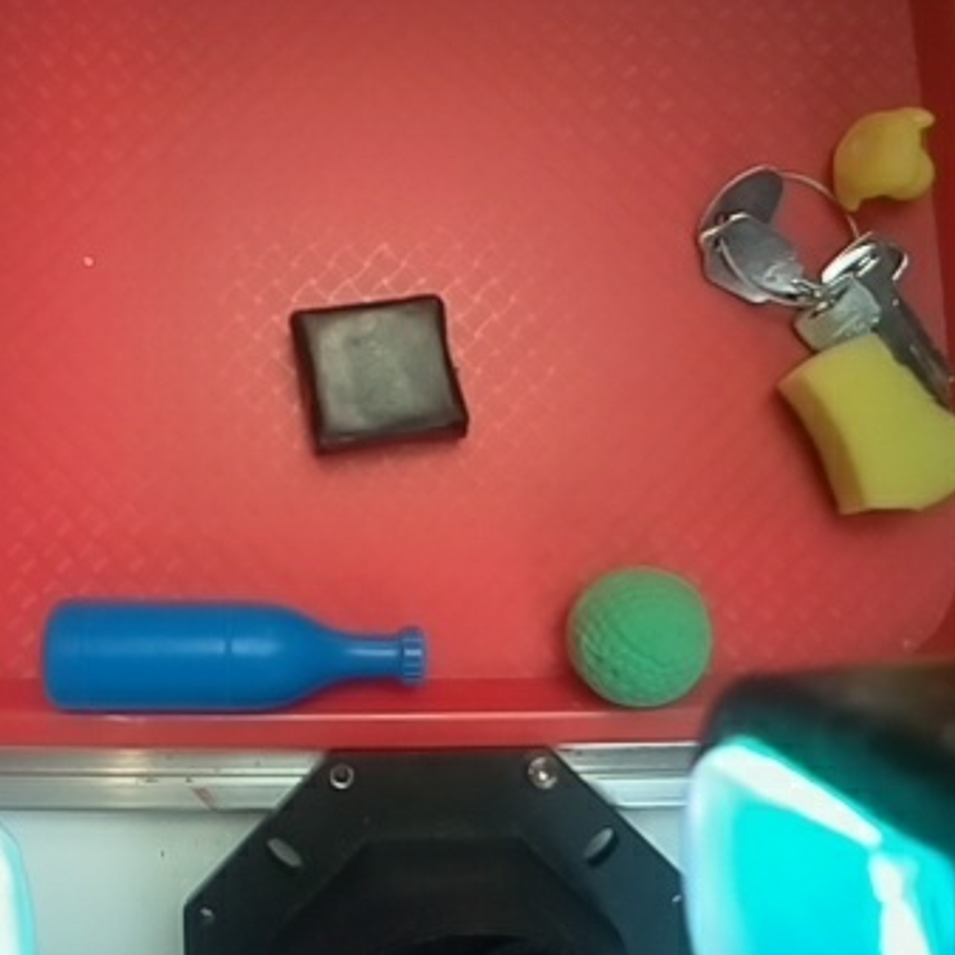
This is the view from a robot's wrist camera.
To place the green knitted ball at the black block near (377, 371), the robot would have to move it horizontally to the left in the image.
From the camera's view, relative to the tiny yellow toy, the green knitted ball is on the left.
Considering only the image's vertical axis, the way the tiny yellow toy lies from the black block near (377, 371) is up.
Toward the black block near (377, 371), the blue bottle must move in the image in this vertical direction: up.
